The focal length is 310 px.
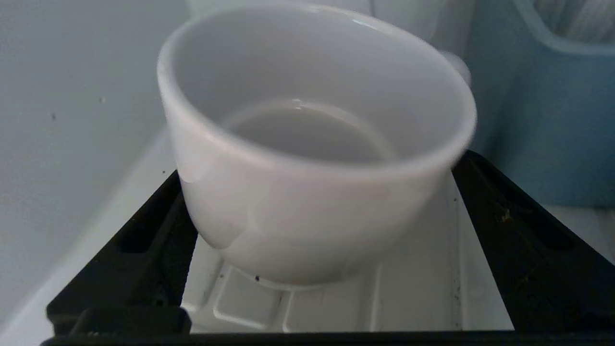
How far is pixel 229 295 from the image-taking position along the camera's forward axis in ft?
0.410

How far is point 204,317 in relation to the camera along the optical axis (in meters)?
0.122

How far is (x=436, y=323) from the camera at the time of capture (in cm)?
11.0

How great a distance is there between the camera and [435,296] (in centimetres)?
11.5

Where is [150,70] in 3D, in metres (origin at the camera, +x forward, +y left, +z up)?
(0.240, 0.123, 0.080)

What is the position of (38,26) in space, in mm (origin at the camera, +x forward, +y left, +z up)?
(169, 148, 80)

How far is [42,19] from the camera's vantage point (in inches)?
6.69

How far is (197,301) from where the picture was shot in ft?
0.412

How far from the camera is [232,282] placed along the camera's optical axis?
12.8 cm

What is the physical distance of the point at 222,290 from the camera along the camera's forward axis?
12.7 centimetres

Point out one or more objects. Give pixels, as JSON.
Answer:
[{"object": "blue container", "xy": [543, 110]}, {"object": "cup", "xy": [312, 144]}]
